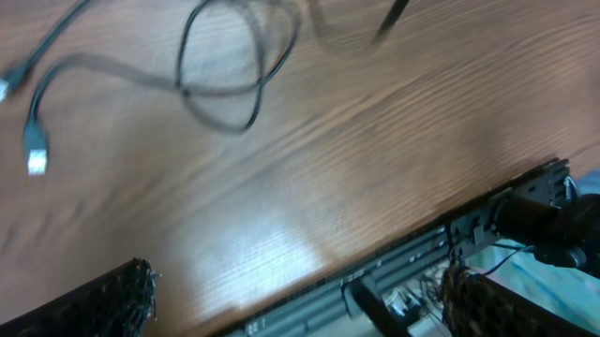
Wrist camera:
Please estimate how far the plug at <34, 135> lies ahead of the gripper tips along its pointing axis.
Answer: Around 189 mm
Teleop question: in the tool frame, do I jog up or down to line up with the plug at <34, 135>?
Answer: Down
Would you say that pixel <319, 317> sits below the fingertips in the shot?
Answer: Yes
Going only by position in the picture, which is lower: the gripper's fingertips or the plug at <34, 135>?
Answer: The gripper's fingertips
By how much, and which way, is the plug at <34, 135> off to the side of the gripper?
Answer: 244 mm left
